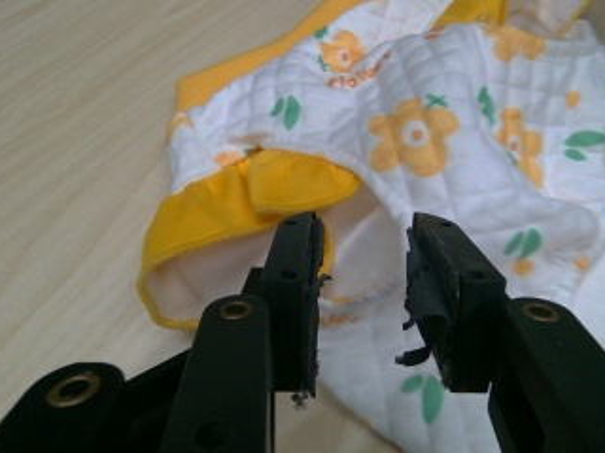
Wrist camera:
From the camera's viewpoint, the farther of the point at x=44, y=97 and the point at x=441, y=155 is the point at x=44, y=97.
The picture puts the point at x=354, y=287 at a depth of 0.127m.
A string stretched from the point at x=89, y=42 to the point at x=44, y=97 would measure 0.038m.
For the point at x=89, y=42 versus the point at x=324, y=389, the deeper object is the point at x=89, y=42.
Of the point at x=91, y=318 and the point at x=471, y=91, nearest the camera position is the point at x=471, y=91.
A straight line from the point at x=354, y=287 to the point at x=471, y=91 would be 0.073m long.
The distance separating the point at x=441, y=155 and the point at x=91, y=318 is roughly 0.136m.
